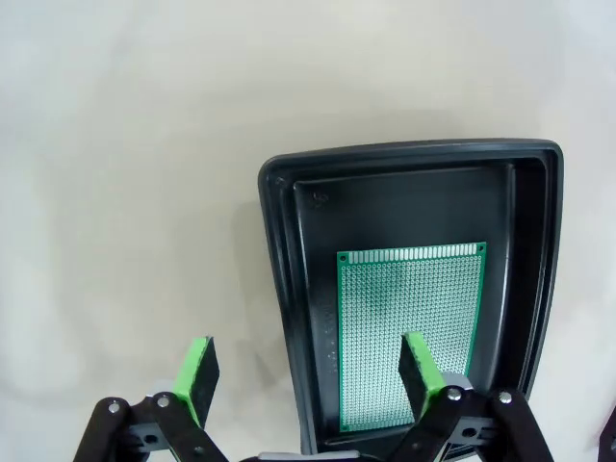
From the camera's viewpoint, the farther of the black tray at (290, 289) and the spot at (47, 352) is the spot at (47, 352).
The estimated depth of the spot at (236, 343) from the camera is 18 cm.
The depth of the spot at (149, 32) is 13 cm.
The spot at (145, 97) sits 14 cm from the camera.
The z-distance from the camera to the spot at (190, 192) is 16 cm.
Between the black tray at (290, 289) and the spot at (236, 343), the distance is 6 cm.
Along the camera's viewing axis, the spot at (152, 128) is 15 cm out.
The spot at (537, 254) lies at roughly 15 cm from the camera.
